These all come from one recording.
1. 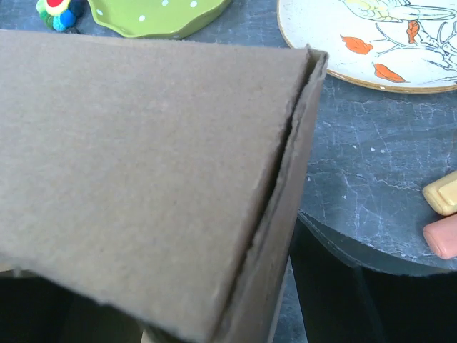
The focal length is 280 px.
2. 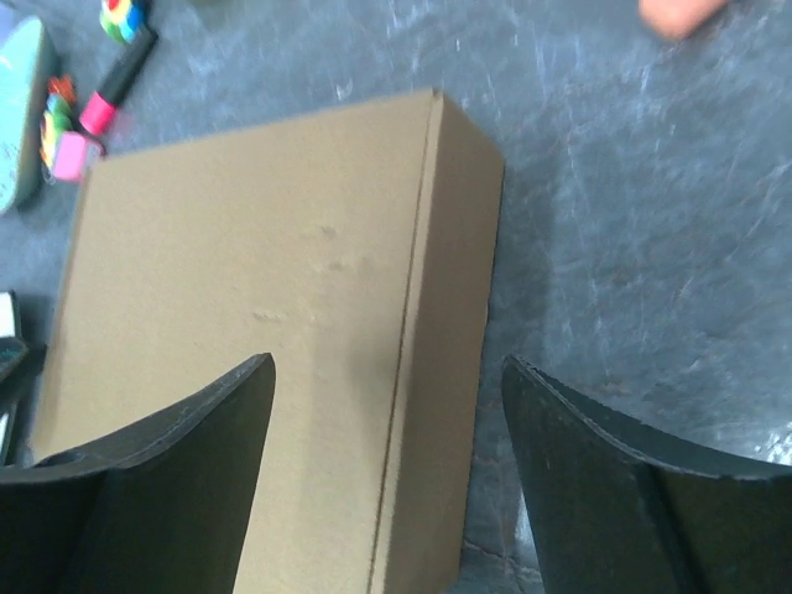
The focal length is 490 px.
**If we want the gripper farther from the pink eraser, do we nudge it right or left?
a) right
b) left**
a)

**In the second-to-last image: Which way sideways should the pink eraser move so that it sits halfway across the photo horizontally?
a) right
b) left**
b)

